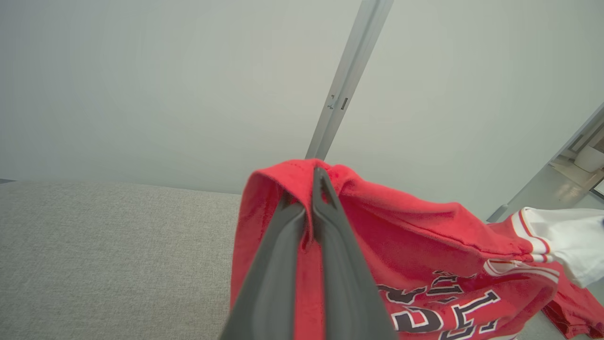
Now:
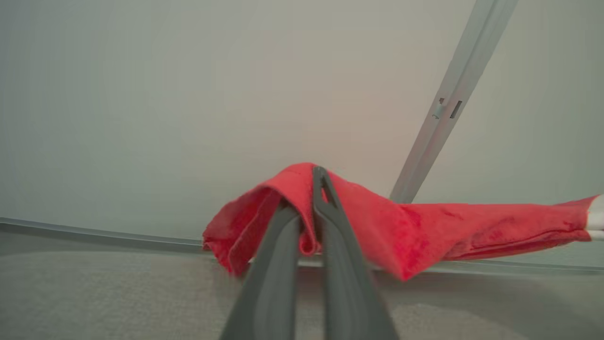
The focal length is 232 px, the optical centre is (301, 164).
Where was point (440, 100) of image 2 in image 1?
[332, 96]
